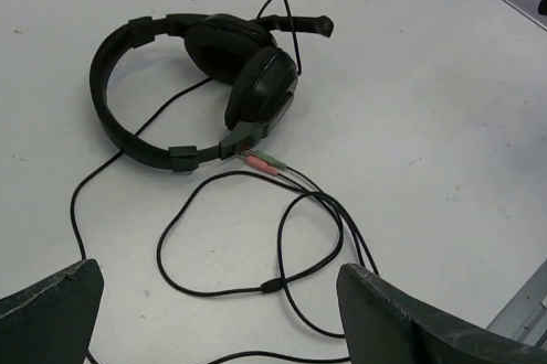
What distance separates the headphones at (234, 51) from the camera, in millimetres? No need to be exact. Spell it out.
four hundred fourteen millimetres
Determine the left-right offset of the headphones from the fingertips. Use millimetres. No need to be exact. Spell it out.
right five millimetres
